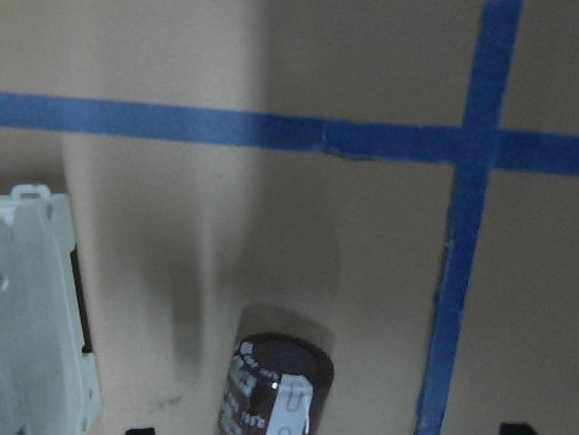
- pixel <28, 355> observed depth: 5.6 in
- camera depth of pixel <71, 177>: 6.5 in
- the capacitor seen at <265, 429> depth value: 6.0 in
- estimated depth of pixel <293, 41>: 6.0 in
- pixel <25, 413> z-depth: 5.5 in
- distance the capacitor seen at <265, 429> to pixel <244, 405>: 0.3 in
